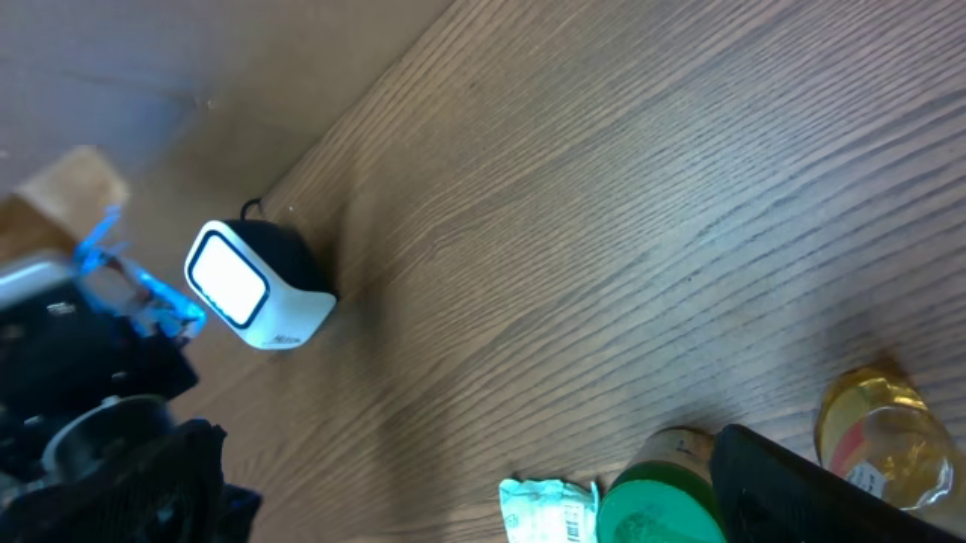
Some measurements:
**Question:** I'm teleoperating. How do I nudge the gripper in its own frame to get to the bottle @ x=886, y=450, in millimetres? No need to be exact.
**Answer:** right 166 mm, then down 78 mm, then forward 79 mm

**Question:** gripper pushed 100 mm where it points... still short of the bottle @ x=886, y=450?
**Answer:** no

